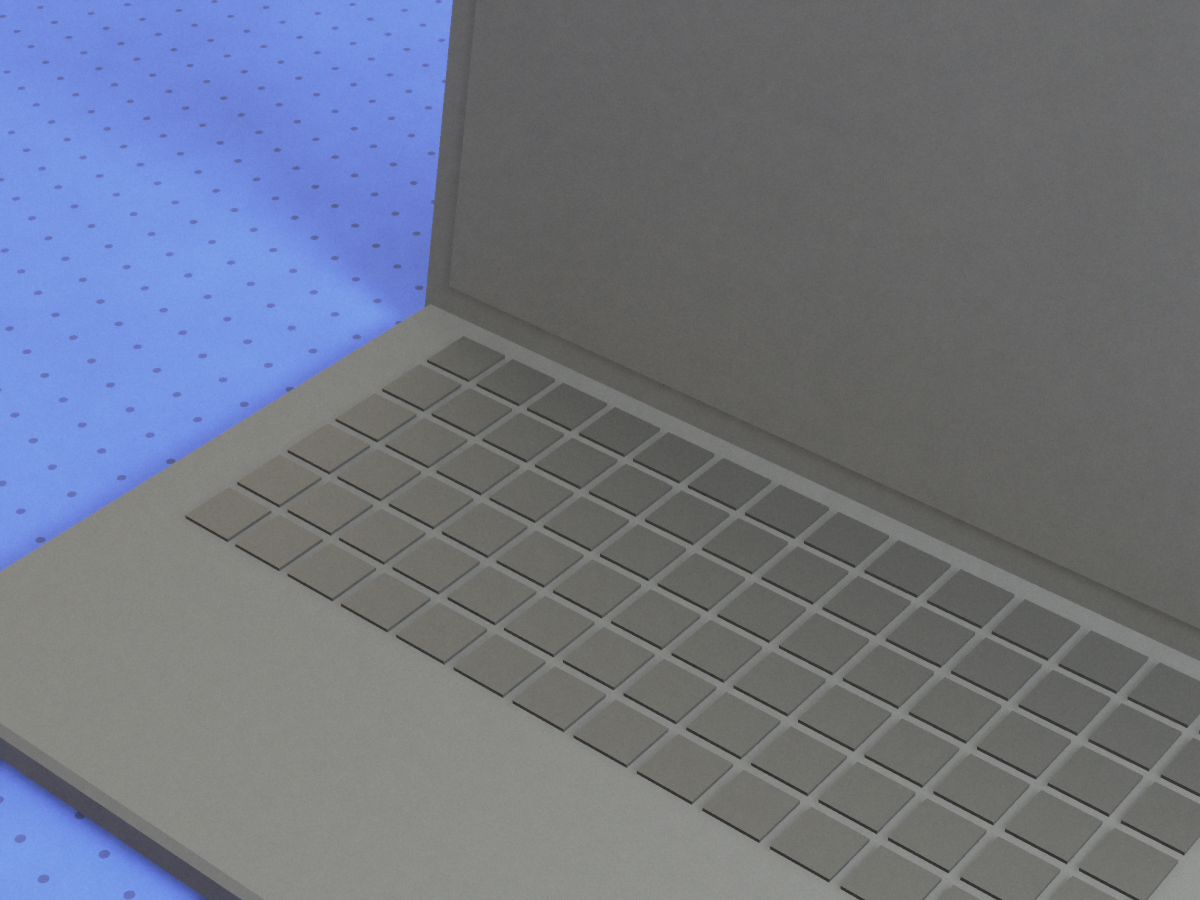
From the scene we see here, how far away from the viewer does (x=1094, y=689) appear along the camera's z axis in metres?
0.569

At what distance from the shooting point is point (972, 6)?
1.839ft

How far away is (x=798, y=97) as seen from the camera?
1.967 feet

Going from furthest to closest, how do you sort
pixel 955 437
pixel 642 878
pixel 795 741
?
pixel 955 437
pixel 795 741
pixel 642 878

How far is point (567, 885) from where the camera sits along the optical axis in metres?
0.517

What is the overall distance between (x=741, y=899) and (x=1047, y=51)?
8.25 inches

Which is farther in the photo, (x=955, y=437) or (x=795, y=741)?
(x=955, y=437)

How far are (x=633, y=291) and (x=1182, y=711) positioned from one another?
0.192m

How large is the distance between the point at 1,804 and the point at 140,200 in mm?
281

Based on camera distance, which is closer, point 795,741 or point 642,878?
point 642,878

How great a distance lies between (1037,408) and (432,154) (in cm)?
29.1

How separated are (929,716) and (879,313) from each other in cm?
10.9

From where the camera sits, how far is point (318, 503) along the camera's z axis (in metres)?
0.625

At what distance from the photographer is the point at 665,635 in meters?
0.583

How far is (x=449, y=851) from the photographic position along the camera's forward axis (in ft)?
1.722

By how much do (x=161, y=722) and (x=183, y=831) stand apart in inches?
1.47

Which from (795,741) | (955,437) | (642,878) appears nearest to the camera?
(642,878)

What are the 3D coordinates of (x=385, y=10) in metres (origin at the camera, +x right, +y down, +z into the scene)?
(-0.082, -0.168, 0.894)

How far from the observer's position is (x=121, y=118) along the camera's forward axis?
824 millimetres

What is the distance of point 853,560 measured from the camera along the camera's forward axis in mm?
607

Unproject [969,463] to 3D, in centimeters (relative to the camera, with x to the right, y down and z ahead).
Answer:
(9.5, 0.3, 60.2)

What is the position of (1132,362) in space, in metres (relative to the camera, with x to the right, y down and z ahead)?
(0.128, -0.021, 0.563)
